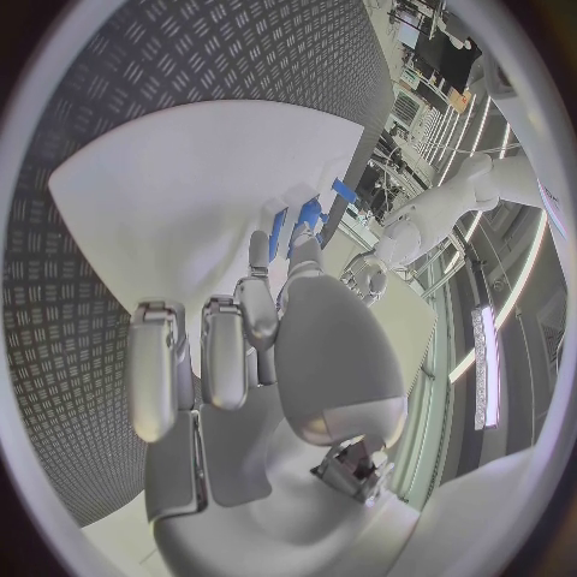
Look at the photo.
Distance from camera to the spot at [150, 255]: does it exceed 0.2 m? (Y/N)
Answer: N
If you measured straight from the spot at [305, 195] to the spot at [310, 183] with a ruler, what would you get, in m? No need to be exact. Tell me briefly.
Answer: Straight line: 0.03 m.
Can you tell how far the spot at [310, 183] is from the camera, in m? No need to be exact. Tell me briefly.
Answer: Around 0.18 m.
